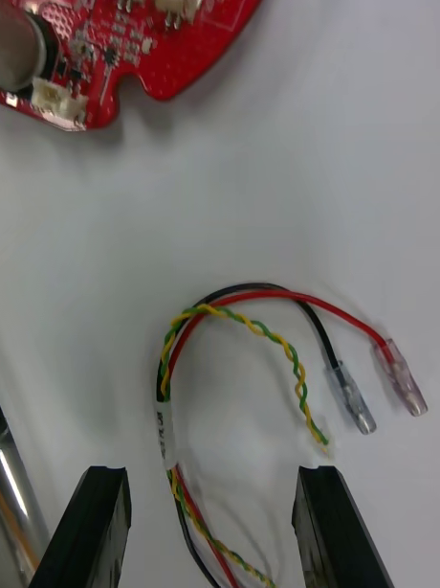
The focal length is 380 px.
- The circuit board seen at (125, 45) to point (167, 56), how far (cm)?
- 0.9 centimeters
- Which is further off, the circuit board seen at (125, 45) or point (253, 278)?
A) the circuit board seen at (125, 45)
B) point (253, 278)
- B) point (253, 278)
- Is point (167, 56) farther from the camera than point (172, 481), or is it the other way around?
A) point (167, 56)
B) point (172, 481)
- B) point (172, 481)
- how far away is point (360, 373) from the camera in this shot
A) 2.4 centimeters
B) 11.0 centimeters
C) 5.2 centimeters
- B) 11.0 centimeters
- In the actual world, point (172, 481) is how far from point (26, 487)?
A) 5.1 centimeters
B) 8.5 centimeters
C) 3.0 centimeters
D) 14.3 centimeters
- A) 5.1 centimeters
